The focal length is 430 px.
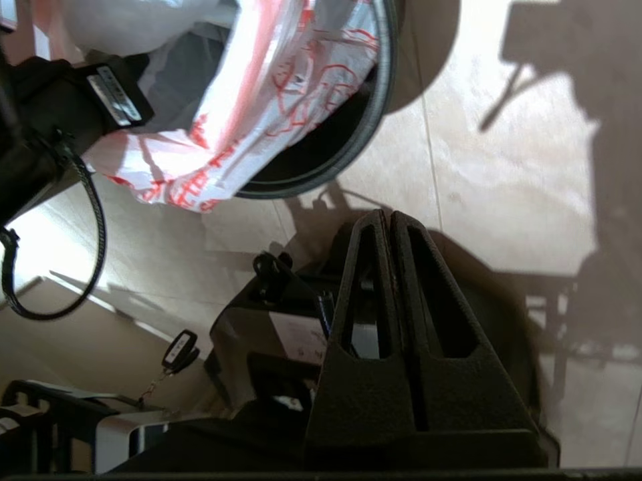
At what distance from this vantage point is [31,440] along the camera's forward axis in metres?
0.548

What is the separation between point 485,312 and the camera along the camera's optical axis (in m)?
0.632

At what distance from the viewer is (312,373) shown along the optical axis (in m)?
0.594

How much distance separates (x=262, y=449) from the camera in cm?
44.2

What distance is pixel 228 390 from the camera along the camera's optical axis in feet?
2.478

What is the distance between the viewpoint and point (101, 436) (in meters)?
0.502

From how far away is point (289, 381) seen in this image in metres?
0.634

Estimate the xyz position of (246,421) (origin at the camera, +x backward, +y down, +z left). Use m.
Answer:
(-0.518, 0.214, 0.087)

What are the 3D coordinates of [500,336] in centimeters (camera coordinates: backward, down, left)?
(-61.6, 14.2, -26.5)

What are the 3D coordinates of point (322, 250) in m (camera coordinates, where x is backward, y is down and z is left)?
(-0.776, 0.017, -0.005)

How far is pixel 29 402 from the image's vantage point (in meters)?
0.593

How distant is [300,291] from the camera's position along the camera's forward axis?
545 millimetres
